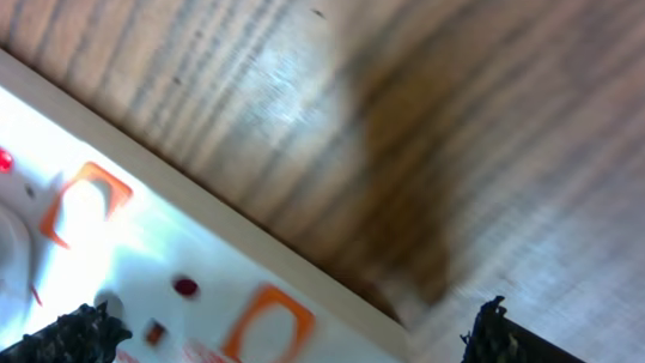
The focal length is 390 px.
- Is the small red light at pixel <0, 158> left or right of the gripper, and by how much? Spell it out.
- three inches to the left
